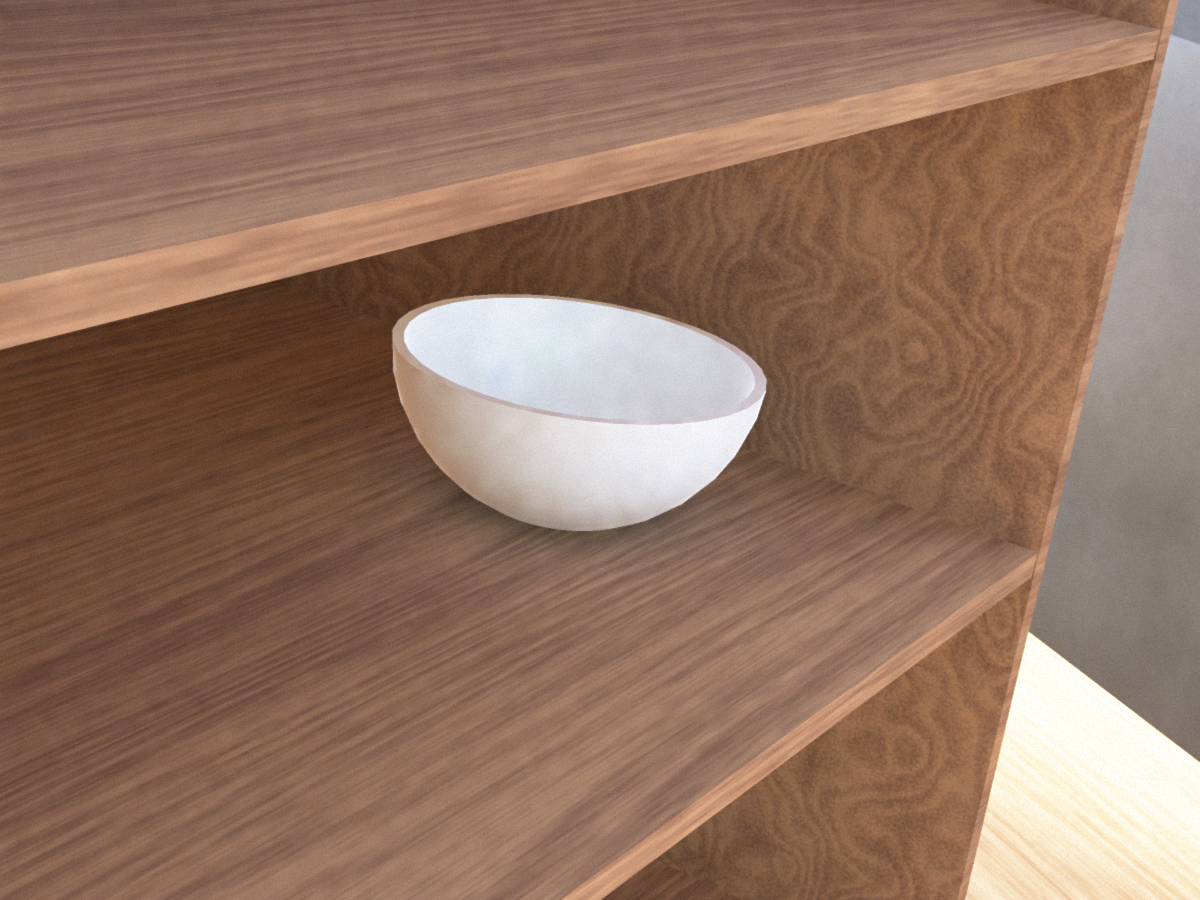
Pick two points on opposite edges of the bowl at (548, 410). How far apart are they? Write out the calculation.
Physical size ≈ 8.5 cm
Edges: (398, 389), (744, 439)
Apparent size = √((744 − 398)² + (439 − 389)²) = 350 px
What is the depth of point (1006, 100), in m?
0.534
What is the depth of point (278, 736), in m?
0.414
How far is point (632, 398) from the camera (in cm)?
57.2
